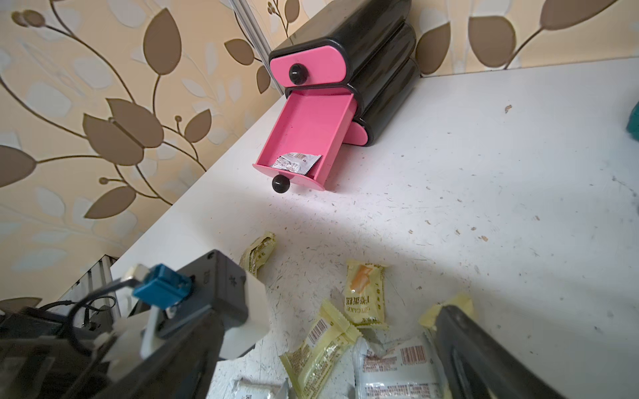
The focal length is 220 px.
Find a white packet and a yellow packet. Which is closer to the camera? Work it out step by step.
White packet: at (400, 374), depth ≈ 19.3 cm
Yellow packet: at (364, 304), depth ≈ 23.9 cm
Comparison: 19.3 < 23.9
Closer: white packet
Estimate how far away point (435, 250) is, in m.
0.260
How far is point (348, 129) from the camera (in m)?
0.412
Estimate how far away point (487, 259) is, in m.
0.234
